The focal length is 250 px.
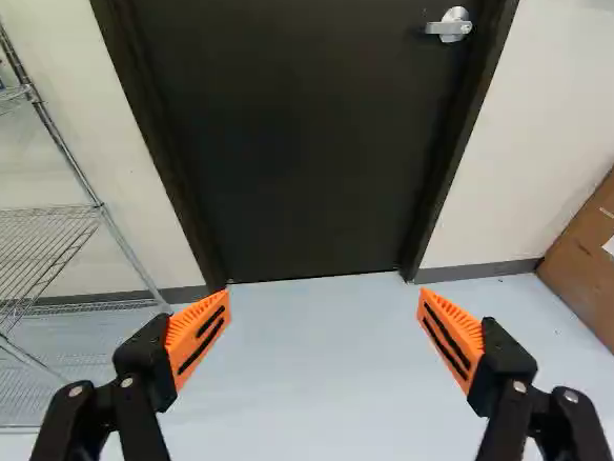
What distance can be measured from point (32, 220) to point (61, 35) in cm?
61.0

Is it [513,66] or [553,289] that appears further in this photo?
[553,289]

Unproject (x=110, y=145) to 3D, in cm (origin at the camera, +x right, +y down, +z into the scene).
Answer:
(-56.8, -24.5, 75.9)

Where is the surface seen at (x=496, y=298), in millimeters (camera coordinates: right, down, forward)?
(889, 317, 1115)

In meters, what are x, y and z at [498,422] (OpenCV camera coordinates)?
(0.070, 0.070, 0.085)

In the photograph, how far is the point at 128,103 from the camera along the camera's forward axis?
2.155 feet

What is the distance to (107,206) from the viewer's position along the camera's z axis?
0.874 m

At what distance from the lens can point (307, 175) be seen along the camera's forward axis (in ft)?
3.025

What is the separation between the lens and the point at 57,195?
832 millimetres

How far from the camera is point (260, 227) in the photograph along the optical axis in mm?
1062

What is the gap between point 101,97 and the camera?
26.84 inches

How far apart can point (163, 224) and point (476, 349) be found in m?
1.047

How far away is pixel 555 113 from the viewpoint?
29.76 inches

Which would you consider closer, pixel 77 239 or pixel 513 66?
pixel 513 66

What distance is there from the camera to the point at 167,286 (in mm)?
1129

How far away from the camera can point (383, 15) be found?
0.649 metres

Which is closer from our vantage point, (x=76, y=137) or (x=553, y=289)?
(x=76, y=137)

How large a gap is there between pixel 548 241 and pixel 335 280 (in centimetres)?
102.3

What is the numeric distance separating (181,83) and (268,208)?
0.474m

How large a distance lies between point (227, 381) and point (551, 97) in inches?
54.86

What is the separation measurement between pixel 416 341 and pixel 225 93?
43.12 inches
